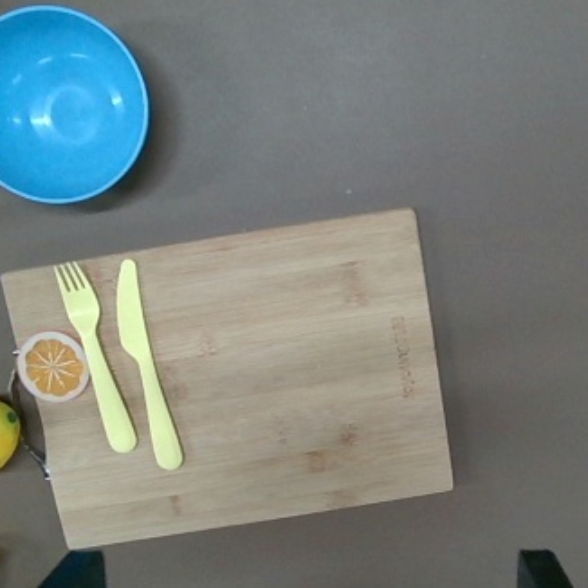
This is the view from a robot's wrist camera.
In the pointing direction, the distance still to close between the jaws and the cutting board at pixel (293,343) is 39.7 centimeters.
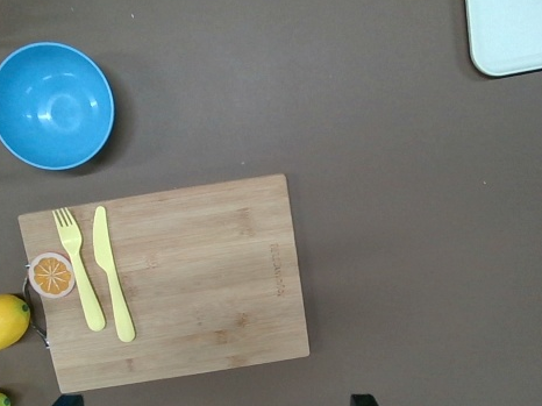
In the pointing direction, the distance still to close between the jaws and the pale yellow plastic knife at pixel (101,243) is 38.8 centimeters.
